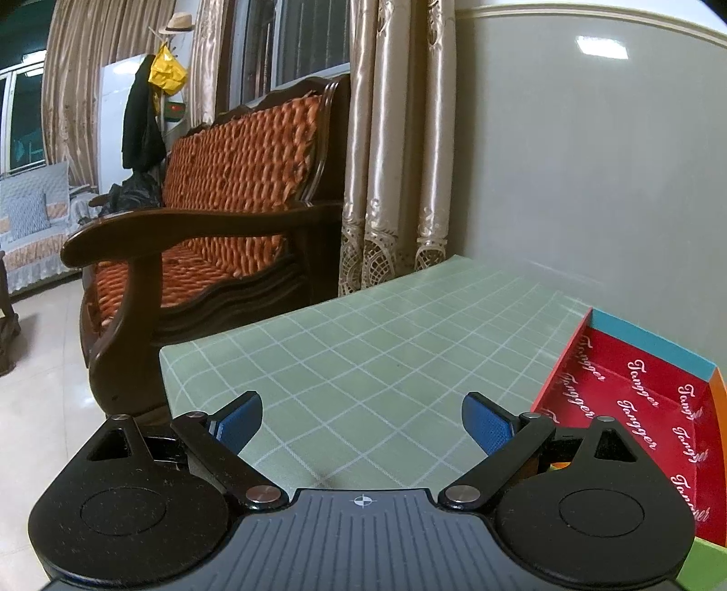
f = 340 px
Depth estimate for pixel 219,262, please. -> 100.3 cm.
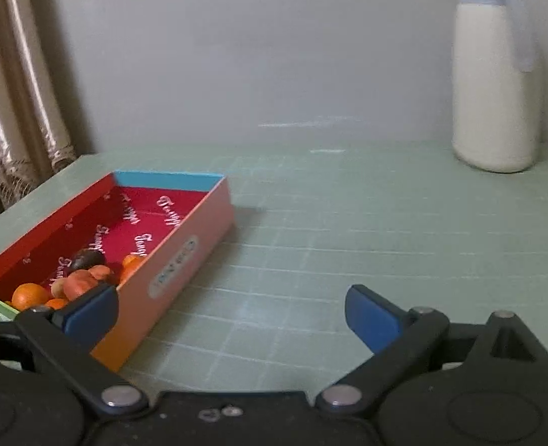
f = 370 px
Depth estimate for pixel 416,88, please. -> 51.9 cm.
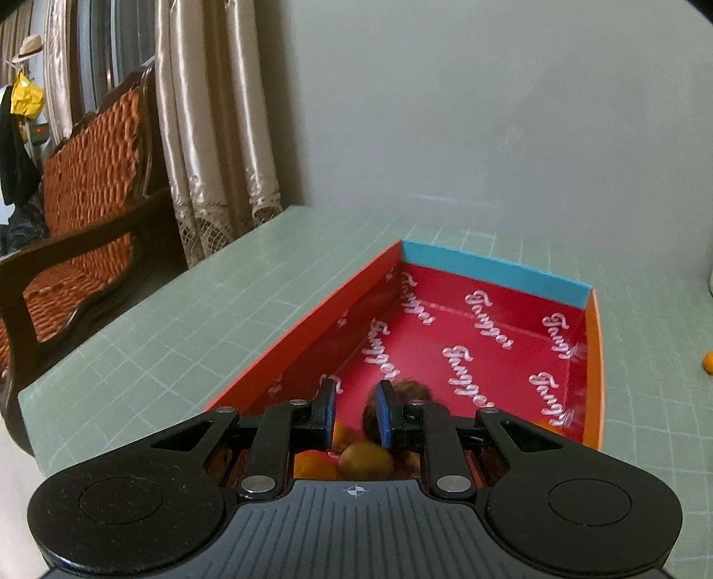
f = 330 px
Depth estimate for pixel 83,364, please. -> 24.3 cm.
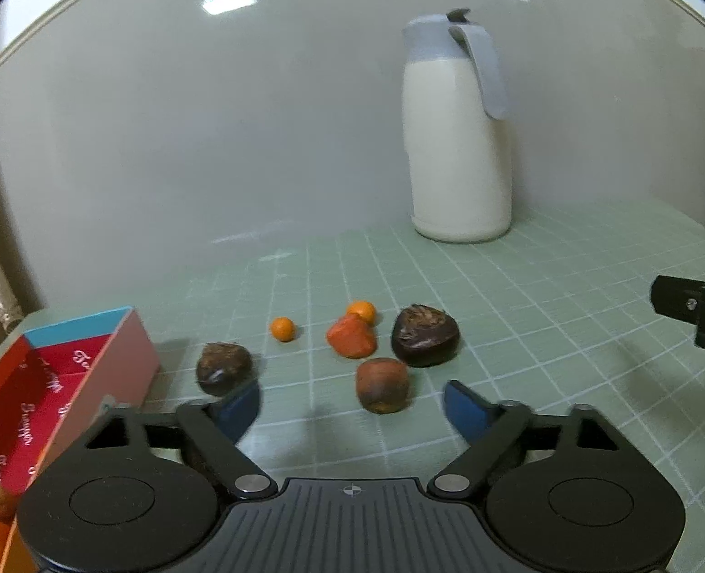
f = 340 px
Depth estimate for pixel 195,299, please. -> 34.6 cm.
